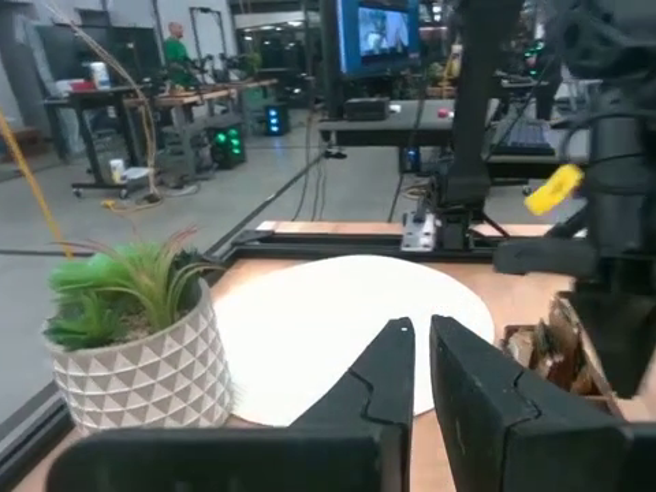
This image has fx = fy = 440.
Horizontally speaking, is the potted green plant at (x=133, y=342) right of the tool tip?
no
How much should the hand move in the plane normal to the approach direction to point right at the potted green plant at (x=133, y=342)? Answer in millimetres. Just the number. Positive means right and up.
[-189, -119]
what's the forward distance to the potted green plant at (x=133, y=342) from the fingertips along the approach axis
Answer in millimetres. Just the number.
184
